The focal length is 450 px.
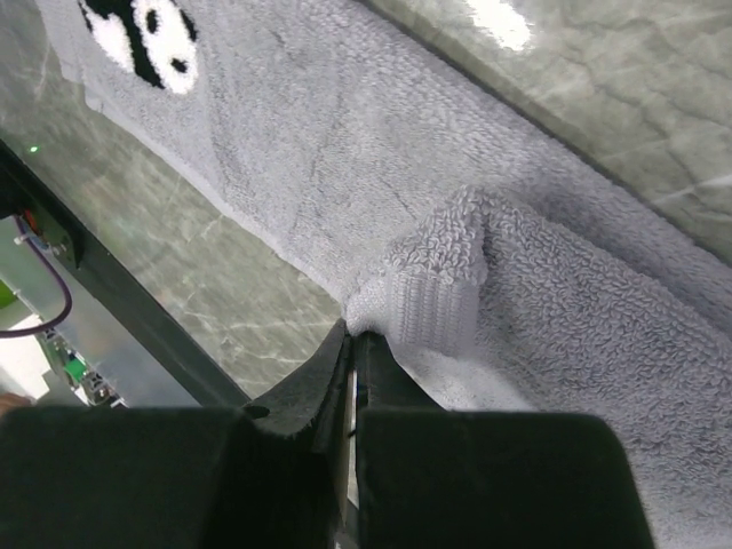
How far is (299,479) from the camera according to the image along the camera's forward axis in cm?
5.4

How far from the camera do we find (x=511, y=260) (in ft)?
0.410

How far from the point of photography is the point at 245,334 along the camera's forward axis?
0.319 meters

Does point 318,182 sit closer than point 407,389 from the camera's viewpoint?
No

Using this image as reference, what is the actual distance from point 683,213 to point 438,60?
0.250 feet

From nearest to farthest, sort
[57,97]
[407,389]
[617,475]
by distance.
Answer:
[617,475], [407,389], [57,97]

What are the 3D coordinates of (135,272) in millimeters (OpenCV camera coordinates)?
(-204, 1, 381)

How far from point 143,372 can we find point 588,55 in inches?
23.28

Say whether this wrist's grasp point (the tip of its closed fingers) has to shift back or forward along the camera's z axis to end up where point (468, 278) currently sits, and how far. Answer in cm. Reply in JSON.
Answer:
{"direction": "back", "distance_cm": 3.0}

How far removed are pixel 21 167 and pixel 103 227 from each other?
4.46 inches

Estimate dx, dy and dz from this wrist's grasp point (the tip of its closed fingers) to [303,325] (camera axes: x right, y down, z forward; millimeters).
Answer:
(-36, 13, 113)

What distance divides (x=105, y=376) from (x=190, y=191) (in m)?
0.644

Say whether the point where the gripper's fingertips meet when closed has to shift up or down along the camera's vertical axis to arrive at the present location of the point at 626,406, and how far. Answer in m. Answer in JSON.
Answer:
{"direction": "down", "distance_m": 0.023}

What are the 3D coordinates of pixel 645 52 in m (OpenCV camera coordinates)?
(0.061, -0.049, 0.100)

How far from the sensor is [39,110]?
12.19 inches

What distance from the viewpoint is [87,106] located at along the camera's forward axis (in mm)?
265

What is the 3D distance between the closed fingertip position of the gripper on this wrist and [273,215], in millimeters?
82

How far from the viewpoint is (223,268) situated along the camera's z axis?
280mm

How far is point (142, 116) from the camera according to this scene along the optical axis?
219mm

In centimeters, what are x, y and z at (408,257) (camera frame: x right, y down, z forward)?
(0.9, -0.4, 11.8)

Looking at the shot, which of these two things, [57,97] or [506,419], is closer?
[506,419]

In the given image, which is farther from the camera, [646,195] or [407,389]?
[646,195]

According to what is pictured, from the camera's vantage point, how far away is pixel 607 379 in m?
0.134

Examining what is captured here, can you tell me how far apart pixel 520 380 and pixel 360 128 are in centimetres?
10.0

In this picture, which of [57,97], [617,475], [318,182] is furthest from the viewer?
[57,97]

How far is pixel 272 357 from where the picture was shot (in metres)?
0.314

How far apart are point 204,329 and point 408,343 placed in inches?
10.92
